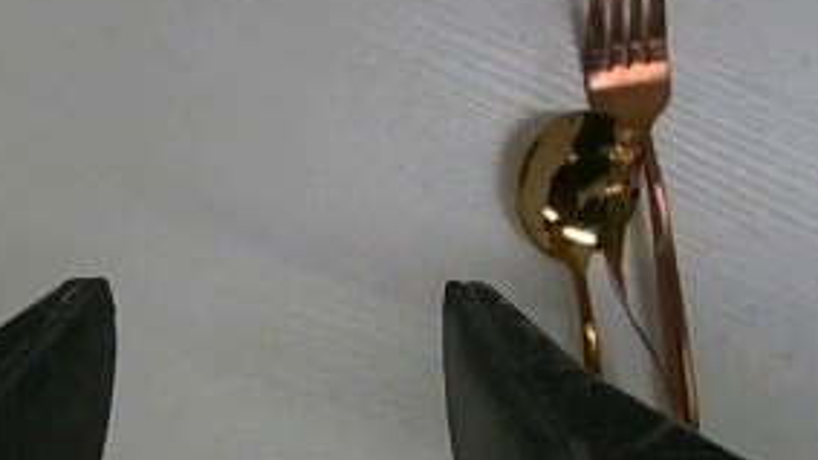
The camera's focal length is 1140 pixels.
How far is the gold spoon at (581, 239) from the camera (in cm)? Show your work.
Actual size ≈ 2.8 cm
Endpoints: (525, 229), (619, 247)
Size in pixels = √((619 − 525)² + (247 − 229)²) = 96 px
Distance = focal length × actual size ÷ size in pixels = 1140 × 2.8 ÷ 96 = 33.2 cm
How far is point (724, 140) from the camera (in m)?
0.352
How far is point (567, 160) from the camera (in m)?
0.330
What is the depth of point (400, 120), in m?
0.339
